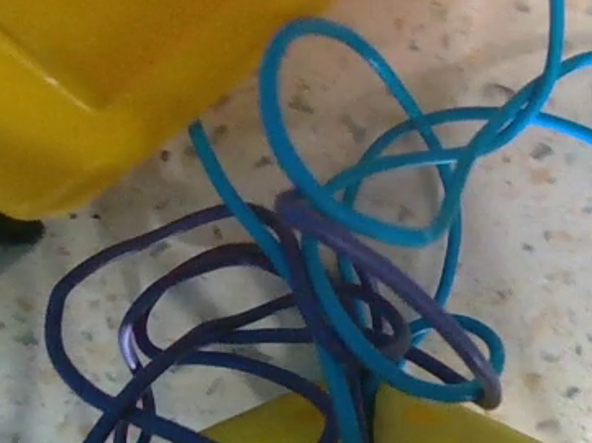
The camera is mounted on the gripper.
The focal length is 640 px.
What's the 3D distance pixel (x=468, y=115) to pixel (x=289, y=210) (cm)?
Best guess: 3.6 centimetres.

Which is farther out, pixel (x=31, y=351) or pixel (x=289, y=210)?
It would be pixel (x=31, y=351).

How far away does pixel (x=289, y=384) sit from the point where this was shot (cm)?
Approximately 9.0 centimetres.

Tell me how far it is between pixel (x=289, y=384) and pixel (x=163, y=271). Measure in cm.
2.7 centimetres or so.

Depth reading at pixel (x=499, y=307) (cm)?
9.3 centimetres from the camera.

